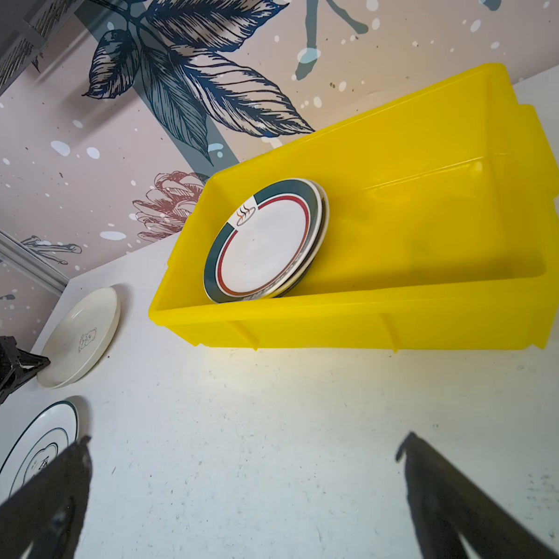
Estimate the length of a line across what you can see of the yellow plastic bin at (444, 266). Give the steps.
Actual size ≈ 37.7 cm
Opposite edges: (195, 209), (554, 206)
Size in the image = √((554 − 195)² + (209 − 206)²) = 359 px
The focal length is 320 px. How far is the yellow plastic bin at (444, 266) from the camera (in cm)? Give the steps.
Distance from the camera = focal length × actual size ÷ size in the image = 320 × 37.7 ÷ 359 = 33.6 cm
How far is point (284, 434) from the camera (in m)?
0.30
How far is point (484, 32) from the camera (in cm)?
38.0
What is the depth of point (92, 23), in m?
0.43
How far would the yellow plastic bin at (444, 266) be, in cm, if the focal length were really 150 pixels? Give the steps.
Distance from the camera = focal length × actual size ÷ size in the image = 150 × 37.7 ÷ 359 = 15.8 cm
